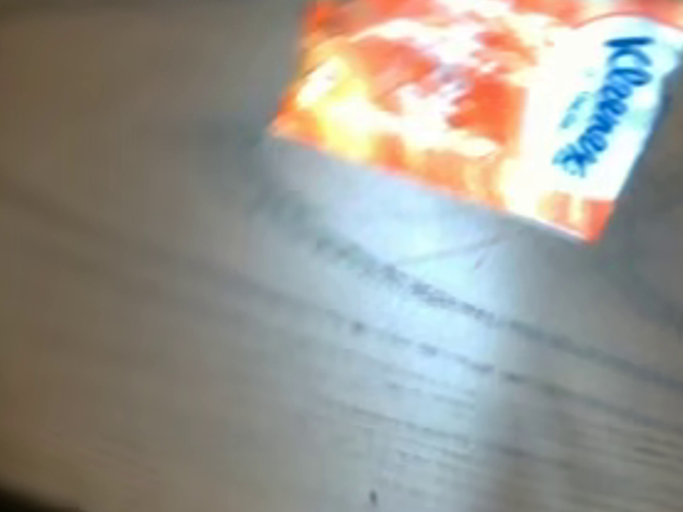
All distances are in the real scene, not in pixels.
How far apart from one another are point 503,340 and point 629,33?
0.092 m

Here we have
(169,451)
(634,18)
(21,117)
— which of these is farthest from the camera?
(169,451)

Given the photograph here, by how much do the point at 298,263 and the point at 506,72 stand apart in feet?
0.281

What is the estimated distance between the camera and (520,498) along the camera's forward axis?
0.765ft

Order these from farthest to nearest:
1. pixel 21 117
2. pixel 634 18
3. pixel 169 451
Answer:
pixel 169 451 → pixel 21 117 → pixel 634 18

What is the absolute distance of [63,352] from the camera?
253 mm

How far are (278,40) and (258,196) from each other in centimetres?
4.2

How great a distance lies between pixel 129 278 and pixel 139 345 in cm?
2.3

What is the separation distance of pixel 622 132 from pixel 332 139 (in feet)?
0.187

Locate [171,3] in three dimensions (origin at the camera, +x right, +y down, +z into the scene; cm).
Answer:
(-4.2, -6.2, 19.5)

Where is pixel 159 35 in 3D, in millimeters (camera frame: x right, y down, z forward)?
(-46, -56, 199)

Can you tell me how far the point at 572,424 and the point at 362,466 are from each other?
63mm

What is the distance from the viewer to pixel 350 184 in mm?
204

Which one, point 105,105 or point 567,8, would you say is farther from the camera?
point 105,105

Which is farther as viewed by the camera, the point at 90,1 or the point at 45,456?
the point at 45,456

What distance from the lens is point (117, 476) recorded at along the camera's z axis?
0.271 metres

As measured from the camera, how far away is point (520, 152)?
0.524 ft

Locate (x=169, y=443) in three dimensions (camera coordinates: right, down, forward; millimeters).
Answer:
(-56, 61, 258)

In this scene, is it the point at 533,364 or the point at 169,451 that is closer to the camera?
the point at 533,364

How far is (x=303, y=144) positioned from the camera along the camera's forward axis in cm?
20.3

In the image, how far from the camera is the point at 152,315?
0.238m

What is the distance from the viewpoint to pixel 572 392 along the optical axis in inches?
8.43

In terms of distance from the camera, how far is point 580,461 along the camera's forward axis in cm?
22.3
